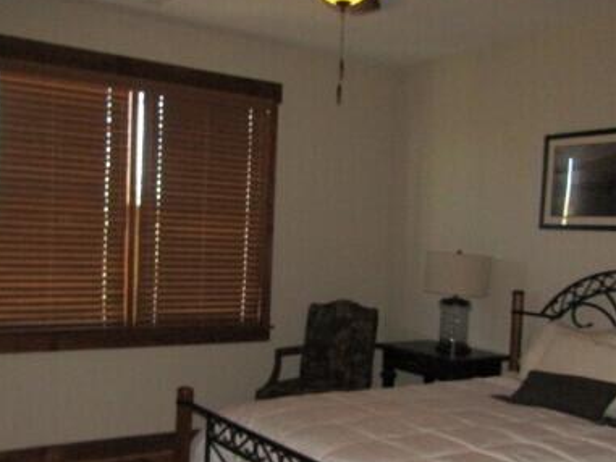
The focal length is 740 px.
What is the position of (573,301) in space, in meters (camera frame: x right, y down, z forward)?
(1.51, 0.40, 4.18)

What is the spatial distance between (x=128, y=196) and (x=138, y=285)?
538mm

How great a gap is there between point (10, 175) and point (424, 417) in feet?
8.52

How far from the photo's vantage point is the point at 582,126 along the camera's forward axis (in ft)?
14.0

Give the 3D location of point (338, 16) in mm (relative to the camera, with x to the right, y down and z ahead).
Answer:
(181, -1256, 4469)

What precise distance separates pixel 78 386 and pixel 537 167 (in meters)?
3.06

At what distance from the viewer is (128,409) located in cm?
452

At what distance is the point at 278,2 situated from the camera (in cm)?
420

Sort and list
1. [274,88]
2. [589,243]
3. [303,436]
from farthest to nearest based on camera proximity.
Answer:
[274,88] > [589,243] > [303,436]

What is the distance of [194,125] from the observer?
184 inches

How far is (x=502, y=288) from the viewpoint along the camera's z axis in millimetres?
4669

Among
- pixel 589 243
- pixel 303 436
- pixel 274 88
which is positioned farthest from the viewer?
pixel 274 88

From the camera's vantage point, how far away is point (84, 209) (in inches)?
169

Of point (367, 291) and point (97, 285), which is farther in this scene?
point (367, 291)

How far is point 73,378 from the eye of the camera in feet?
14.2

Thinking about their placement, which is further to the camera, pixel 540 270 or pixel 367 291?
pixel 367 291

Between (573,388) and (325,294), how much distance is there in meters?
2.33

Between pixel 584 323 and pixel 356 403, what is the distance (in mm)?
1646

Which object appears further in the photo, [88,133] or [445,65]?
[445,65]

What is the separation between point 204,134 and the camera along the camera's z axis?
472 centimetres

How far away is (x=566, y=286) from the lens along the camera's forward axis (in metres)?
4.25

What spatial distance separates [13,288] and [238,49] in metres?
2.06

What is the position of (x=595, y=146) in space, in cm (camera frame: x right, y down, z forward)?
(160, -47, 415)
